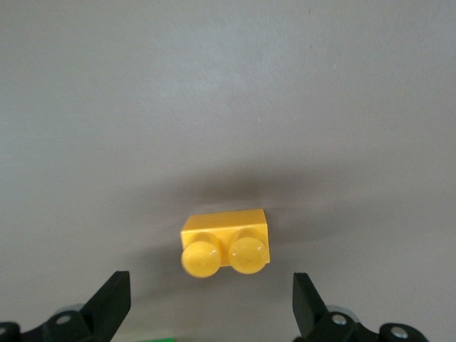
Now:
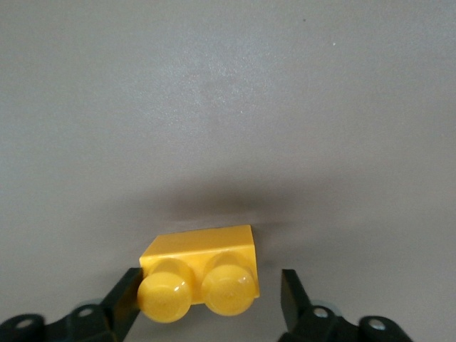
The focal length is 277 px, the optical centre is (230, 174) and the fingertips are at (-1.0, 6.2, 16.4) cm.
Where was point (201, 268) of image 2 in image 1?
[227, 239]
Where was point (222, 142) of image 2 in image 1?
[243, 143]
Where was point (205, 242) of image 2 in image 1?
[229, 221]
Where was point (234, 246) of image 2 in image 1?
[251, 224]
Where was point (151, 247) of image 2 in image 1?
[187, 224]
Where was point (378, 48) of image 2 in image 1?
[372, 71]
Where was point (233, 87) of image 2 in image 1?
[252, 100]
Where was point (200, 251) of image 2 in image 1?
[226, 227]
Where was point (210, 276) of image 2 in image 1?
[234, 245]
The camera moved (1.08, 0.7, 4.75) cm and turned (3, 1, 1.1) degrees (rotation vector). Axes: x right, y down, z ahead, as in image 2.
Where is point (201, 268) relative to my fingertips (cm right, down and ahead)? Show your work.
Same point in image 1: (227, 239)
Lens distortion: small
Without the rotation = (227, 239) rotated by (-3, -1, -1.1) degrees = (223, 255)
Parallax in x = 223 − 201 = 22 px
Pixels from centre = 223 − 230 = -7 px
Depth = (focal length × move right − pixels from centre × move ahead) / parallax = (277 × 1.08 − (-7) × 4.75) / 22 = (299.16 − (-33.25)) / 22 = 332.41 / 22 = 15.1 cm
Right of the camera = (x − centre x) × depth / focal length = (201 − 230) × 15.1 / 277 = -1.6 cm
Down from the camera = (y − centre y) × depth / focal length = (268 − 174) × 15.1 / 277 = 5.1 cm
From the fingertips = (right, down, depth) − fingertips = (-1.6, 5.1, 15.1) − (-1.0, 6.2, 16.4) = (-0.6, -1.1, -1.3) cm
Between the fingers? maybe
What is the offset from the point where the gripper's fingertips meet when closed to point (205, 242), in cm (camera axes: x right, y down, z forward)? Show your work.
Same point in image 1: (229, 221)
Lens distortion: small
Without the rotation = (229, 221) rotated by (-3, -1, -1.1) degrees = (225, 236)
Parallax in x = 225 − 205 = 20 px
Pixels from centre = 225 − 230 = -5 px
Depth = (focal length × move right − pixels from centre × move ahead) / parallax = (277 × 1.08 − (-5) × 4.75) / 20 = (299.16 − (-23.75)) / 20 = 322.91 / 20 = 16.1 cm
Right of the camera = (x − centre x) × depth / focal length = (205 − 230) × 16.1 / 277 = -1.5 cm
Down from the camera = (y − centre y) × depth / focal length = (242 − 174) × 16.1 / 277 = 4.0 cm
From the fingertips = (right, down, depth) − fingertips = (-1.5, 4.0, 16.1) − (-1.0, 6.2, 16.4) = (-0.5, -2.2, -0.3) cm
Between the fingers? no
